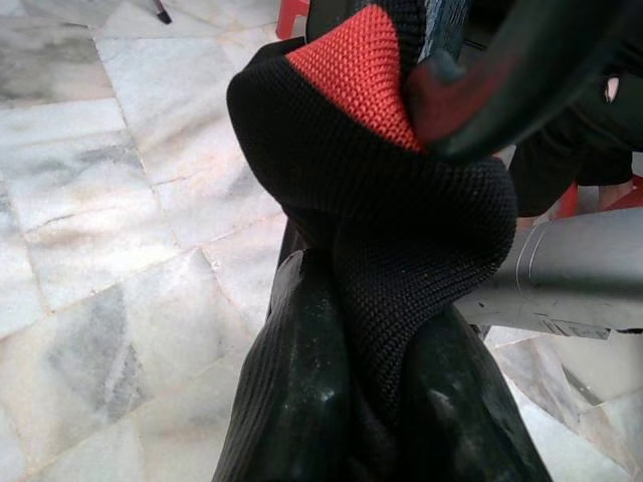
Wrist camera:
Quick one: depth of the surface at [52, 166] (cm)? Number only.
92.2

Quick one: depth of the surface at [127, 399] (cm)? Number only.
74.8

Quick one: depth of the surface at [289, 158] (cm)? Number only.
6.5

